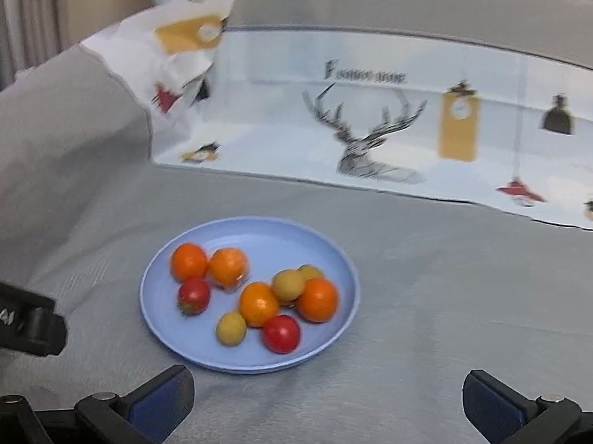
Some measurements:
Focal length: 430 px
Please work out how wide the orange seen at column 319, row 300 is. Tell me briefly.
3.2 centimeters

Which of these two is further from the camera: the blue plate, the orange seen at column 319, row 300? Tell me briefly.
The more distant is the blue plate.

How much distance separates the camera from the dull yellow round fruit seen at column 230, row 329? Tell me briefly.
It's roughly 33.7 centimeters from the lens.

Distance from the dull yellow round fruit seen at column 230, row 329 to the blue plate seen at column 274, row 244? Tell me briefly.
Roughly 12.9 centimeters in a straight line.

